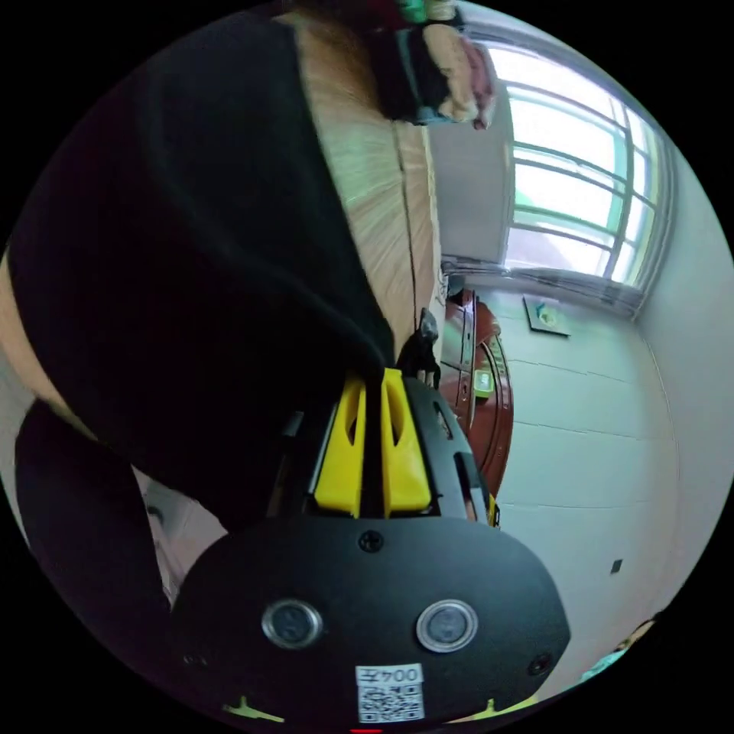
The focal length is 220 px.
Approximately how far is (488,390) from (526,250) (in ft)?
6.688

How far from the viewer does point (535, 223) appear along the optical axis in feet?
5.828

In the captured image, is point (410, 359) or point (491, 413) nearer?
point (410, 359)

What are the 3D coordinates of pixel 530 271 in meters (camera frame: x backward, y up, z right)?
(-2.224, 1.390, 2.106)

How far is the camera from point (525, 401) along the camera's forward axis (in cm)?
169.5

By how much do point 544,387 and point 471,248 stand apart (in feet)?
6.120

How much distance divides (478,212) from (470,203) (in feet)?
0.437

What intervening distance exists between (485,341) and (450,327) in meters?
0.456

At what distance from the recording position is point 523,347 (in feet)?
6.666

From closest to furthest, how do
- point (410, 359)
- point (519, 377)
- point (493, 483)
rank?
point (410, 359)
point (493, 483)
point (519, 377)

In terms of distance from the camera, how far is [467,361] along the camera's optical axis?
1.749m

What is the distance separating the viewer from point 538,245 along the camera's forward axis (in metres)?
1.959

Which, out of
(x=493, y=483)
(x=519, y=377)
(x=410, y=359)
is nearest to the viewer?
(x=410, y=359)

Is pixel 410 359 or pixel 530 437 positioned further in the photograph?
pixel 530 437

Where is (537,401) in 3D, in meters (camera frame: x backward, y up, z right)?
(-1.663, -0.232, 1.537)

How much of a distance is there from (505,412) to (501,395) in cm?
16.4

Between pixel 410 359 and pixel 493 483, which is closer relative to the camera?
pixel 410 359

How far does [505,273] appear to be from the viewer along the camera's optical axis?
238.9cm

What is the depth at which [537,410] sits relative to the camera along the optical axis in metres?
1.614

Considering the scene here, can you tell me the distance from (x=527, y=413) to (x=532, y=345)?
862 mm

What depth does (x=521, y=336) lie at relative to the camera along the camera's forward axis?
2.114 metres

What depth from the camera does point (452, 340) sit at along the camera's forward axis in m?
1.874

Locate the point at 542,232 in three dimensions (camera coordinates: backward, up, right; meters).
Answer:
(-1.800, 1.749, 2.092)
